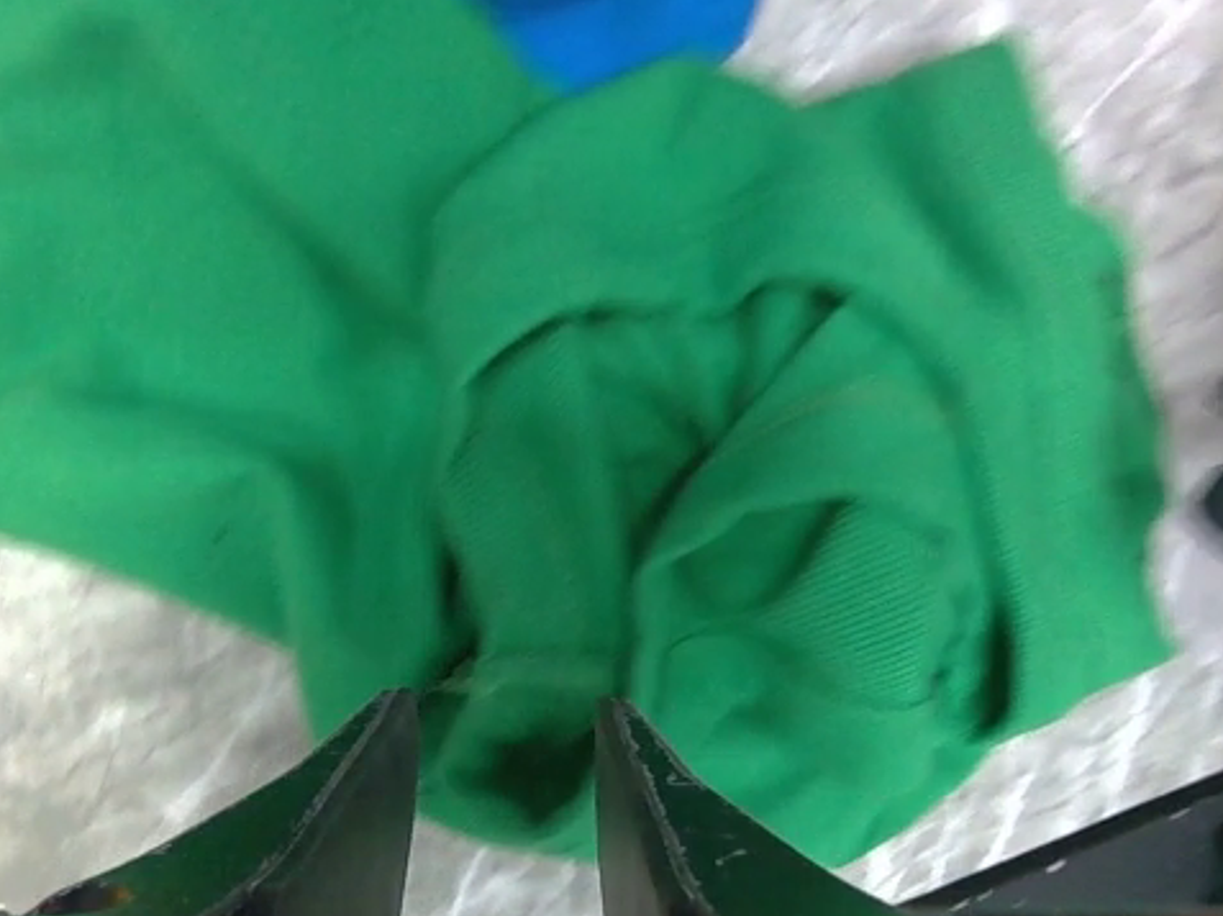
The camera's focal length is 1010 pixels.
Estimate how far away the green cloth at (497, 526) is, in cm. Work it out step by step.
Physical size: about 15.4 cm
Edges: (488, 837), (512, 62)
Apparent size = sqrt((512 - 488)^2 + (837 - 62)^2) = 775 px
Distance = focal length * physical size / apparent size = 1010 * 15.4 / 775 = 20.1 cm
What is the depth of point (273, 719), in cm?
22.2
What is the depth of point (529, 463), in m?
0.187
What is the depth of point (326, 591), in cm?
18.6
